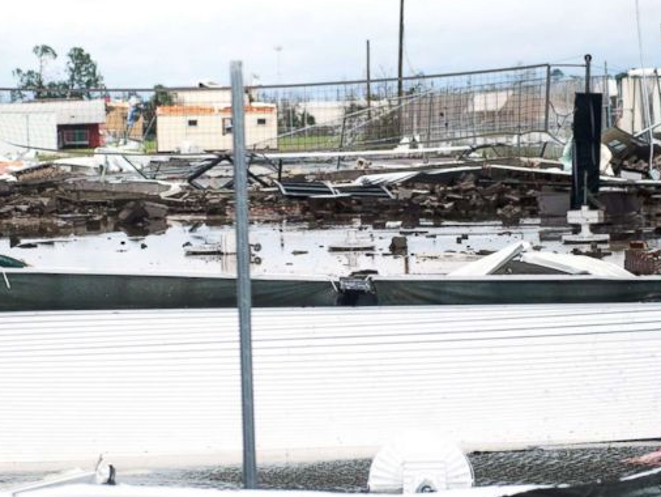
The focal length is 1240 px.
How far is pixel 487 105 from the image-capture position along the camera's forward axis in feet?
89.3

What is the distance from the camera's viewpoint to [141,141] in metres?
33.7

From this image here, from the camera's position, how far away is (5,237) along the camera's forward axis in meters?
18.5

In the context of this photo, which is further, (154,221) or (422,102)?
(422,102)

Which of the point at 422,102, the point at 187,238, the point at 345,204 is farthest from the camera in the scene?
the point at 422,102

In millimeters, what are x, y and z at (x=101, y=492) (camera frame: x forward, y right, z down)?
(3609, -667, 708)

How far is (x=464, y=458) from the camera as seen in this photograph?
541 cm

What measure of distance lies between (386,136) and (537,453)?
74.7 feet

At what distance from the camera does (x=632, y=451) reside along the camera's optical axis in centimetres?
649

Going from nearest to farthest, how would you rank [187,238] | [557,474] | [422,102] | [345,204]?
[557,474]
[187,238]
[345,204]
[422,102]

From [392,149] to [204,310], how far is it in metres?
22.0

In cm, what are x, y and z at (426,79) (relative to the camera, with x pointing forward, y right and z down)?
(2686, 207, -366)

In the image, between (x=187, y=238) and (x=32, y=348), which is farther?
(x=187, y=238)

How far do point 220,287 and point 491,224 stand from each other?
1341cm

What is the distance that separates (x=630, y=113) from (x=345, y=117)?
71.0ft

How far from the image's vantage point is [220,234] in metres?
18.3

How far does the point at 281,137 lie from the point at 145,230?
951 centimetres

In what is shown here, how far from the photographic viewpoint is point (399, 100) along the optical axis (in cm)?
2844

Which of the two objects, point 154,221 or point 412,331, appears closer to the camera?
point 412,331

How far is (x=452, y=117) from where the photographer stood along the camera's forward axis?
91.8ft

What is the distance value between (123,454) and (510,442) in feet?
6.58

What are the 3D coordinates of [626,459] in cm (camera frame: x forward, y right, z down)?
(634, 145, 104)

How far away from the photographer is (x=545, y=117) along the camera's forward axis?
84.2ft
